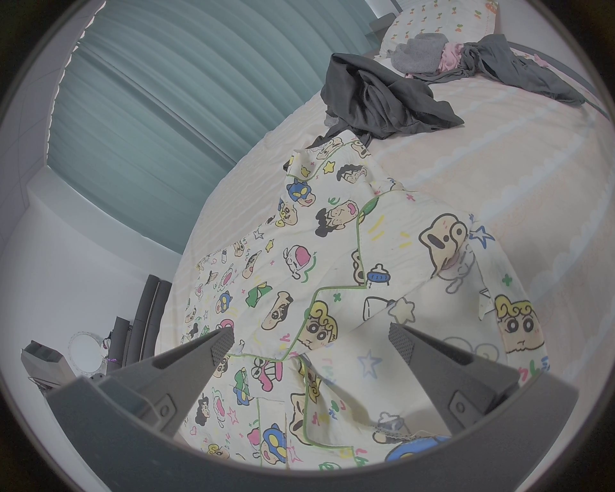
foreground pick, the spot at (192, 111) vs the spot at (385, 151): spot at (385, 151)
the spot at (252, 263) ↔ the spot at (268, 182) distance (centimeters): 26
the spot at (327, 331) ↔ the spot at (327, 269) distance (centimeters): 6
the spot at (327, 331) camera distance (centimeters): 14
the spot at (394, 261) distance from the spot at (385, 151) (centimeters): 18
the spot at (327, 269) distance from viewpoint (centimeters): 17
